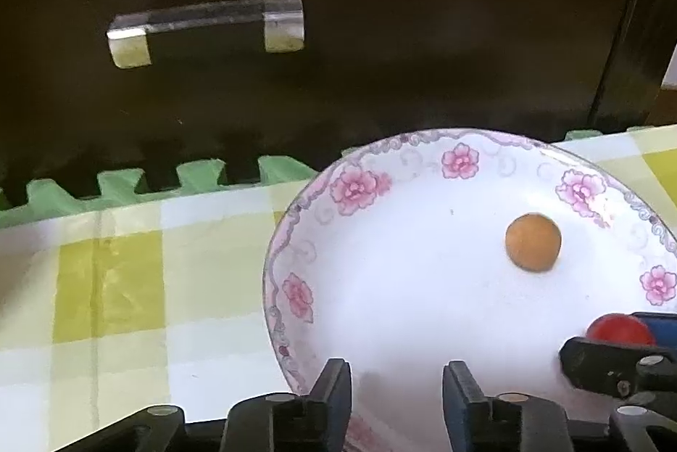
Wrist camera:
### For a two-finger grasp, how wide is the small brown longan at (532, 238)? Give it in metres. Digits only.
0.026

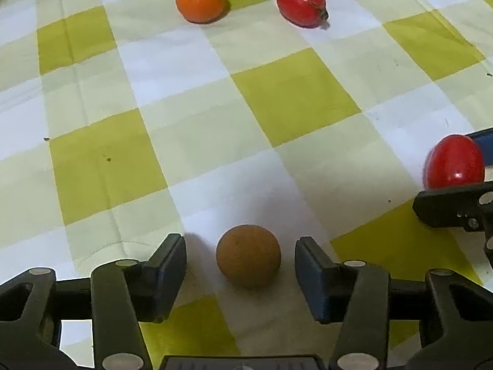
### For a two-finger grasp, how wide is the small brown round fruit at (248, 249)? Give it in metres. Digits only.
0.026

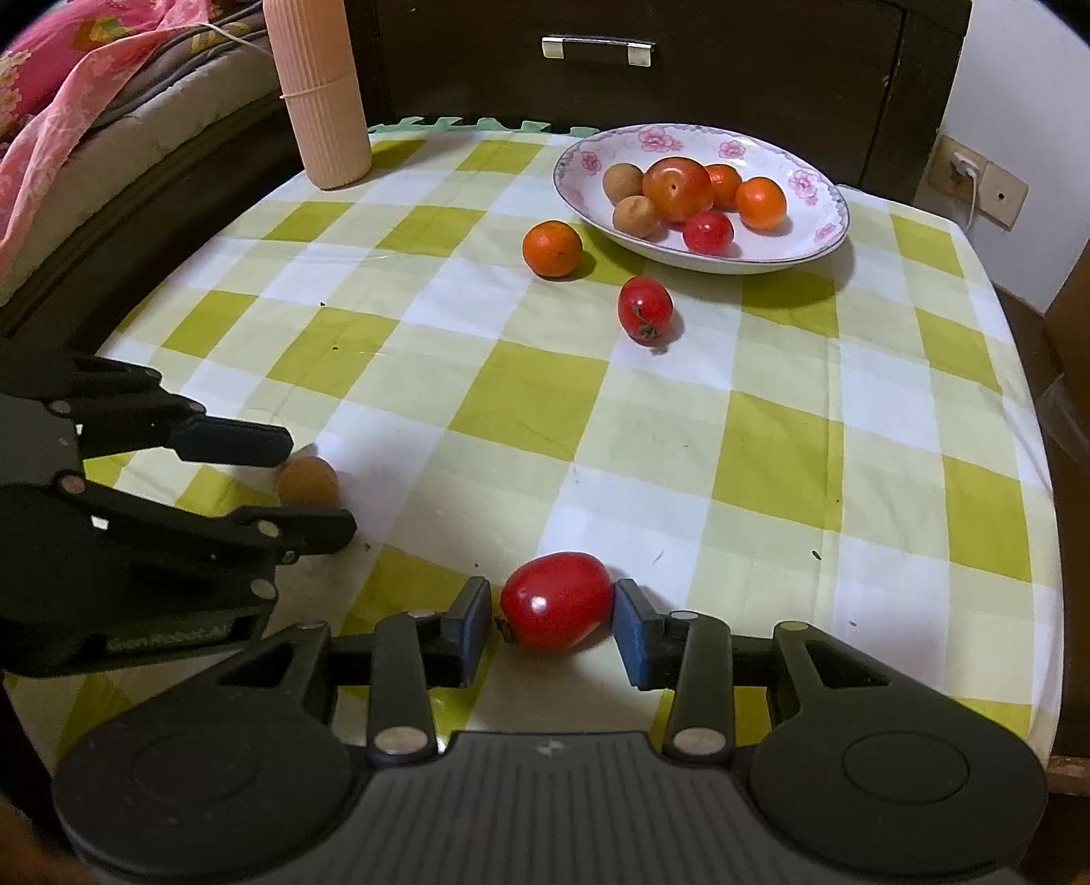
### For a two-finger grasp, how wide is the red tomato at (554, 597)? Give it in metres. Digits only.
0.031

